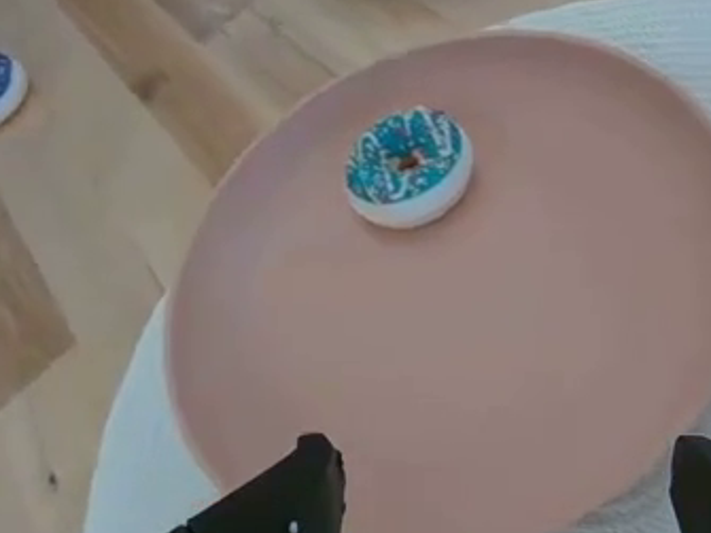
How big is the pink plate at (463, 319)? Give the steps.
Physical span ≈ 17.6 cm
Opposite edges: (352, 502), (599, 46)
Span in the image = √((599 − 352)² + (502 − 46)²) = 519 px
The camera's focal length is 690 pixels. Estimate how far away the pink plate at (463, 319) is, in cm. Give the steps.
Distance = focal length × physical span / span in the image = 690 × 17.6 / 519 = 23.4 cm
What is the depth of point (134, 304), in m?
0.29
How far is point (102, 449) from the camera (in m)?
0.26
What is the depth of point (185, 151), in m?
0.33
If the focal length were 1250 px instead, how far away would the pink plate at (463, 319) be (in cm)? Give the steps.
Distance = focal length × physical span / span in the image = 1250 × 17.6 / 519 = 42.4 cm
